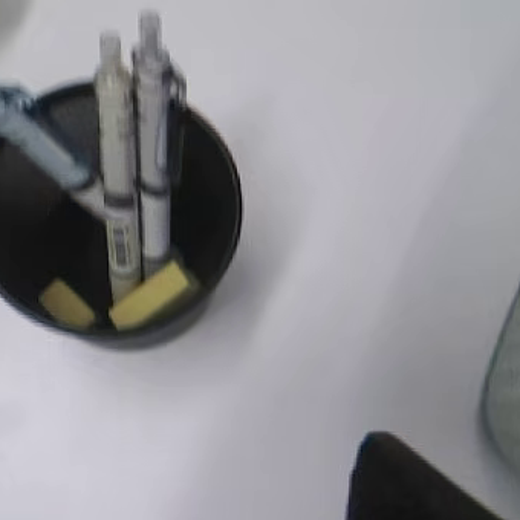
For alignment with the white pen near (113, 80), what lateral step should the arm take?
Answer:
Left: 1.1 centimetres
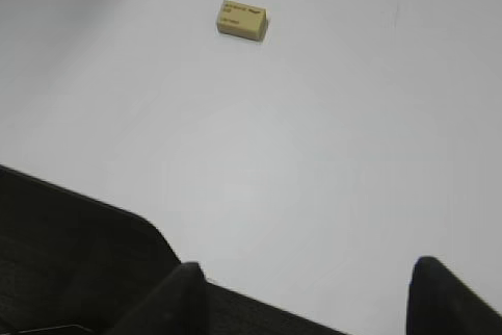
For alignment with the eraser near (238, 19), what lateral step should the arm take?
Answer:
Left: 4.6 centimetres
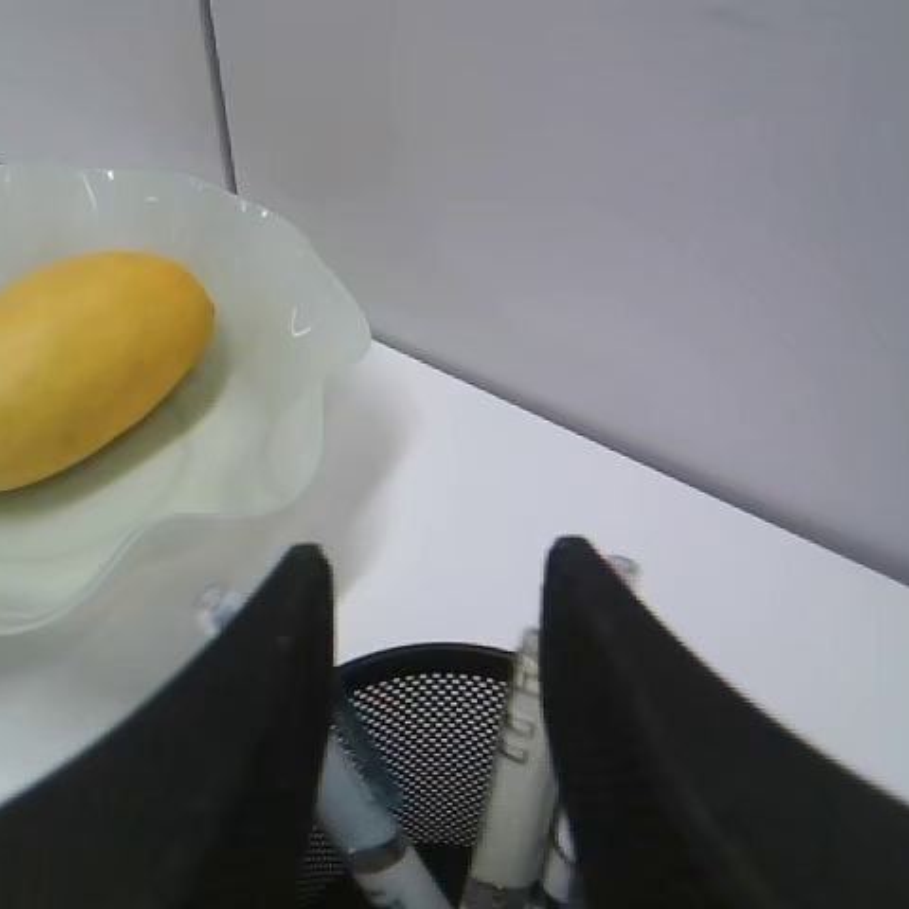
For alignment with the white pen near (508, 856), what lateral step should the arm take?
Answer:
Right: 1.0 centimetres
